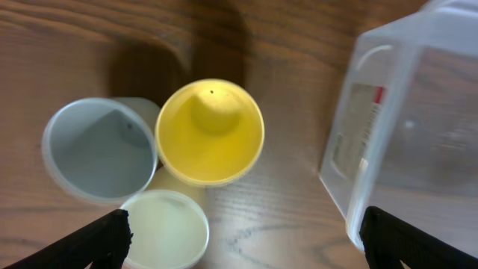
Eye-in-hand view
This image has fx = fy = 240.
If you kept only the pixel columns with index above width / 2, would the part of the container located at (399, 167) still be visible? Answer: yes
From the camera's view, does the grey-white cup located at (98, 148) add to the count of things on the gripper's left side? Answer: yes
From the camera's angle, does the grey-white cup located at (98, 148) head right if it's pushed away from the yellow cup located at (210, 123)? Answer: no
